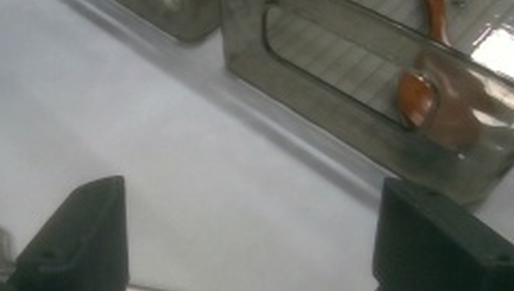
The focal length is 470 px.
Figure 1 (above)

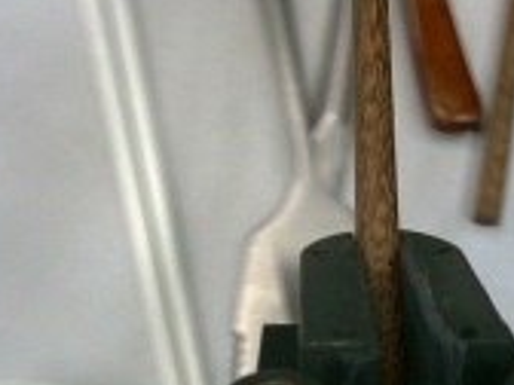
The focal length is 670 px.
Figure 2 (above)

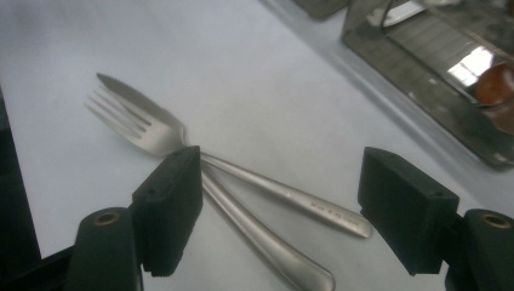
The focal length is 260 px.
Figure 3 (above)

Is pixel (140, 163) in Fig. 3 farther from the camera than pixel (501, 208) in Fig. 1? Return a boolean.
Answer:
false
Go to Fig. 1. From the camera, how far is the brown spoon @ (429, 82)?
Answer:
17.8 centimetres
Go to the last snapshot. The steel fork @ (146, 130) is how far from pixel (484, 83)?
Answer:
23.1 centimetres
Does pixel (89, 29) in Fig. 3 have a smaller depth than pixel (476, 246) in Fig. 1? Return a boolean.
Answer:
false
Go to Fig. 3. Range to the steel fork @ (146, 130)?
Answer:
18.1 centimetres
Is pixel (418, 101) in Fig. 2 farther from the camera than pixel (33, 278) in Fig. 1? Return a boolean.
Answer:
true
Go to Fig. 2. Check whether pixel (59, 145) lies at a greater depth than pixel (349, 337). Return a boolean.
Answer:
true
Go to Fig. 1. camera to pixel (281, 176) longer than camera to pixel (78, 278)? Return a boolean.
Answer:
true
